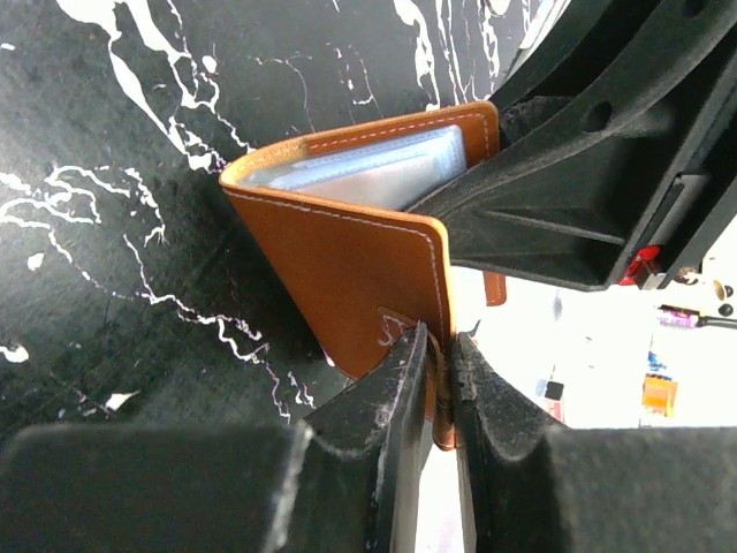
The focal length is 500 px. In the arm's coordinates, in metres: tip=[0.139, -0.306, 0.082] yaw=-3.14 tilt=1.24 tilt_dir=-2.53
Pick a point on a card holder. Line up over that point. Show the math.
Card holder: at (359, 256)
Spot straight below the gripper: (369, 329)
Gap right in the picture: about -0.012 m
Gap up in the picture: about 0.027 m
Picture right, in the arm's axes = (cos(yaw), sin(yaw)) = (cos(-3.14), sin(-3.14)) = (-1.000, -0.002)
Picture up, in the arm's axes = (-sin(yaw), cos(yaw)) = (0.002, -1.000)
Move = gap right * picture right + gap up * picture up = -0.012 * (-1.000, -0.002) + 0.027 * (0.002, -1.000) = (0.012, -0.027) m
Target = tip + move = (0.139, -0.306) + (0.012, -0.027) = (0.151, -0.333) m
Distance to move = sqrt(0.012^2 + (-0.027)^2) = 0.030 m
Lined up before moving (within 0.02 m)? 0.030 >= 0.02, so no
